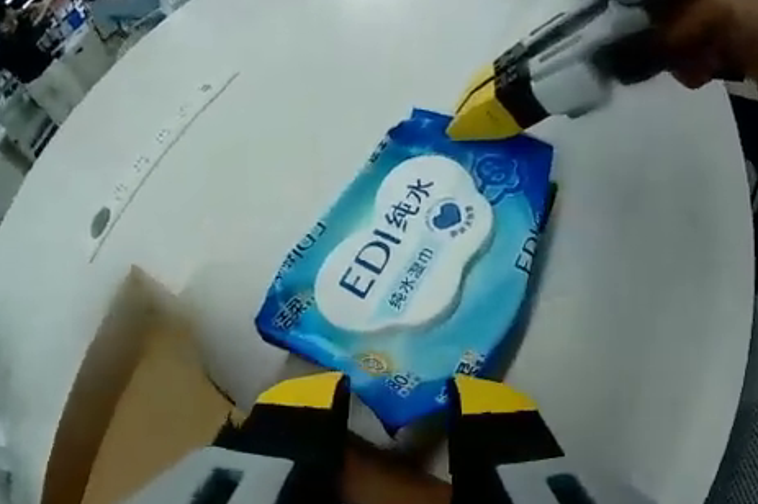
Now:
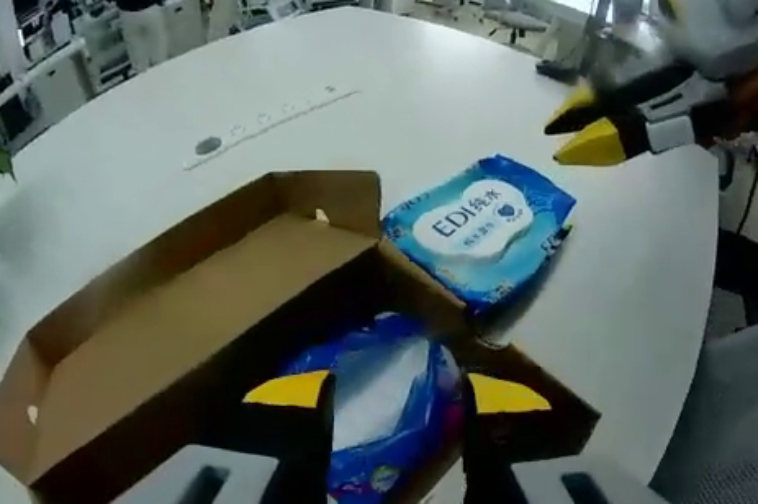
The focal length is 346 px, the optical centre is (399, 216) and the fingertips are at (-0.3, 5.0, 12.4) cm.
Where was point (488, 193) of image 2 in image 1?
[413, 190]
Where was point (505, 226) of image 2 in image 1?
[450, 248]
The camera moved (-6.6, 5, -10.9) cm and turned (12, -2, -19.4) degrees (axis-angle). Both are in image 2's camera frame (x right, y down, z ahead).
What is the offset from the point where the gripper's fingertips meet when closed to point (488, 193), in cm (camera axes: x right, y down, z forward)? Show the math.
In image 1: (413, 190)
Lens distortion: small
Corrected for the turn = (413, 190) rotated by (-12, 2, 19.4) degrees = (421, 270)
Shift in y = 270 − 193 = 77 px
Pixels from centre = 270 − 216 = 54 px
Depth = (focal length × move down − pixels from centre × move ahead) / shift = (346 × 5 − 54 × (-10.9)) / 77 = (1730 − (-588.6)) / 77 = 2318.6 / 77 = 30.1 cm
Right of the camera ≈ 7.9 cm
Down from the camera ≈ -2.1 cm
Offset = (right, down, depth) − fingertips = (7.9, -2.1, 30.1) − (-0.3, 5.0, 12.4) = (8.2, -7.1, 17.7) cm
Between the fingers? no
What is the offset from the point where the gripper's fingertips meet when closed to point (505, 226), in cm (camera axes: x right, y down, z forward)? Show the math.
In image 1: (450, 248)
Lens distortion: small
Corrected for the turn = (450, 248) rotated by (-12, 2, 19.4) degrees = (438, 341)
Shift in y = 341 − 226 = 115 px
Pixels from centre = 341 − 216 = 125 px
Depth = (focal length × move down − pixels from centre × move ahead) / shift = (346 × 5 − 125 × (-10.9)) / 115 = (1730 − (-1362.5)) / 115 = 3092.5 / 115 = 26.9 cm
Right of the camera ≈ 8.5 cm
Down from the camera ≈ 0.8 cm
Offset = (right, down, depth) − fingertips = (8.5, 0.8, 26.9) − (-0.3, 5.0, 12.4) = (8.8, -4.2, 14.5) cm
Between the fingers? no
